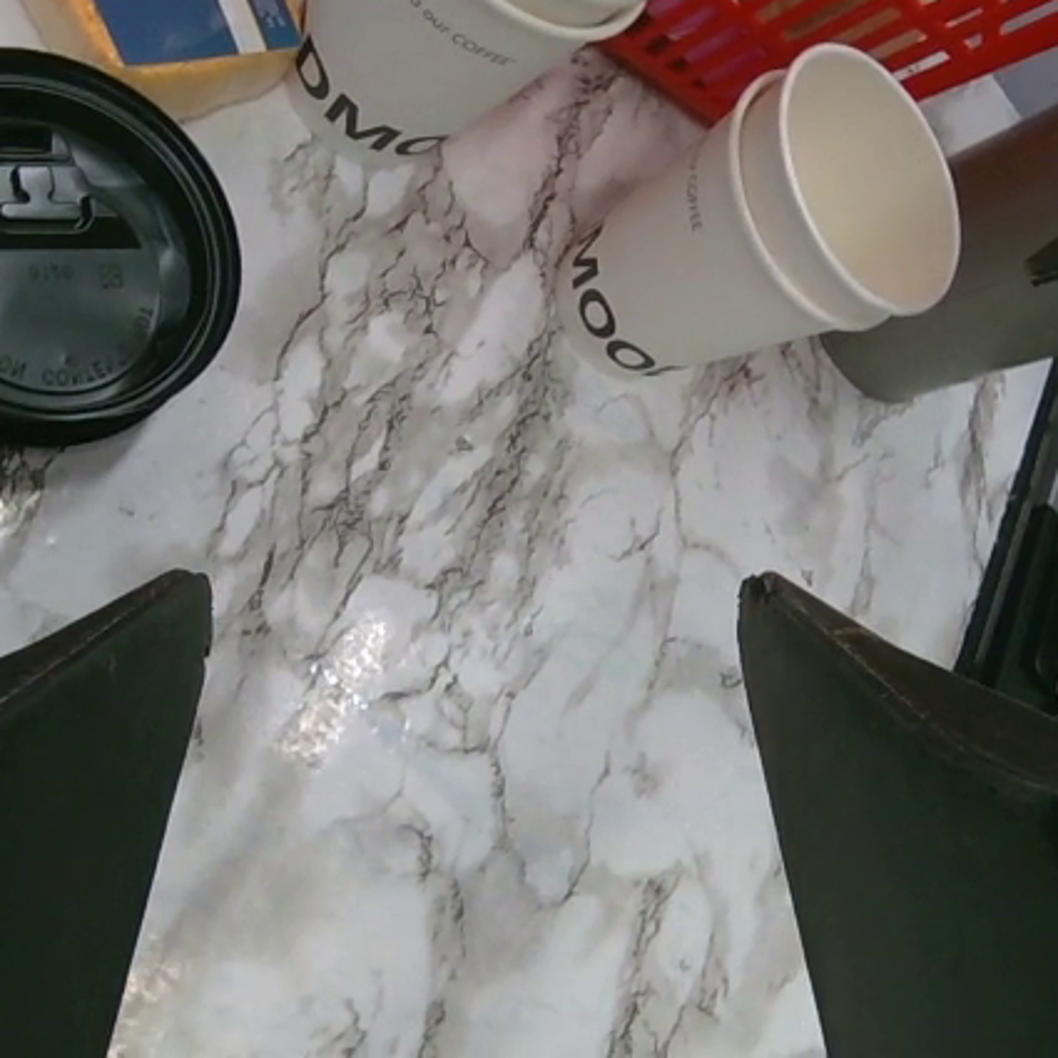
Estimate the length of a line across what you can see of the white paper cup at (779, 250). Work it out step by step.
True size: about 12.6 cm
Endpoints: (641, 375), (912, 132)
Size in pixels = sqrt((912 - 641)^2 + (375 - 132)^2) = 364 px
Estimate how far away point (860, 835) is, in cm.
9.9
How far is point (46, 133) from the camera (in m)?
0.249
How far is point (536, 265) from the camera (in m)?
0.388
